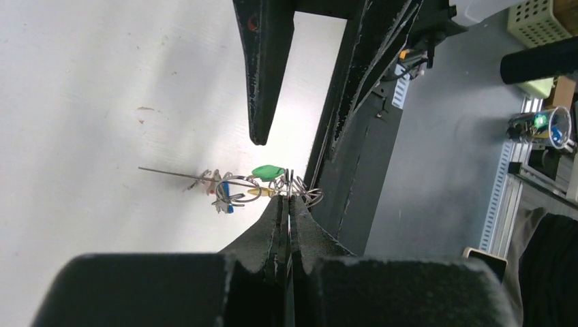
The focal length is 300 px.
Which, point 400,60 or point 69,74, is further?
point 400,60

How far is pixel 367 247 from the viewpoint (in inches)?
20.37

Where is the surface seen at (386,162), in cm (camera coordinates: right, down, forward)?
(16.5, -0.6, 52.5)

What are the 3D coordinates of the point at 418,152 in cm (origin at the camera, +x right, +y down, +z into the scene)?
(24.0, -2.5, 56.5)

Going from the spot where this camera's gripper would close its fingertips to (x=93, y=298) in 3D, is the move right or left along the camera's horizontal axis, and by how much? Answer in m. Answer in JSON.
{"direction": "left", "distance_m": 0.019}

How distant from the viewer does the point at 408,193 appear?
0.559 metres

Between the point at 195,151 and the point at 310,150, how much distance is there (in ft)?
0.557

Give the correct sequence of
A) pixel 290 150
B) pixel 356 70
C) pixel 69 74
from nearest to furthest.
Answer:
pixel 356 70 → pixel 69 74 → pixel 290 150

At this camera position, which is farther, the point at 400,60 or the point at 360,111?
the point at 400,60

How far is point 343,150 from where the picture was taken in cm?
48.3

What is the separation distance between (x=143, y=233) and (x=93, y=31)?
236 mm

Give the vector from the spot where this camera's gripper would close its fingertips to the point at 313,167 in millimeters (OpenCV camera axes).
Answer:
(32, -16, 310)

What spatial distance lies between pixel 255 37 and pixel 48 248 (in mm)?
347

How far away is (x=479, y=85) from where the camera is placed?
638 mm

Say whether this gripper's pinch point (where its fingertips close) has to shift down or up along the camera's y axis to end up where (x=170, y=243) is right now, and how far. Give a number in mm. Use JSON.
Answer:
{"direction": "down", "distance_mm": 80}

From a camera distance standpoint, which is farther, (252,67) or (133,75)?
(133,75)

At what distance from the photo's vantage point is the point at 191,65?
0.371 meters

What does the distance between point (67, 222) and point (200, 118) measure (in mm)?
187

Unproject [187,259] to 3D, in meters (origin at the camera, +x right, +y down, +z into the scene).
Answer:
(-0.012, 0.011, 0.034)

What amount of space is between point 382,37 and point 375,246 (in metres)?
0.472

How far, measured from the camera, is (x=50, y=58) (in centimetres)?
30.8

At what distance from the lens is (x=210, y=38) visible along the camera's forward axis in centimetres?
37.9

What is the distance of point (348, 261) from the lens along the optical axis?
33mm

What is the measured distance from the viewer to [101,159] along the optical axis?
333mm

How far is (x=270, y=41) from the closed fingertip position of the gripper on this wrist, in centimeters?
7.5

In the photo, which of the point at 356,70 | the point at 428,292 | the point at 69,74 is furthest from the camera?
the point at 69,74

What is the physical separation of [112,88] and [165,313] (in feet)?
1.231
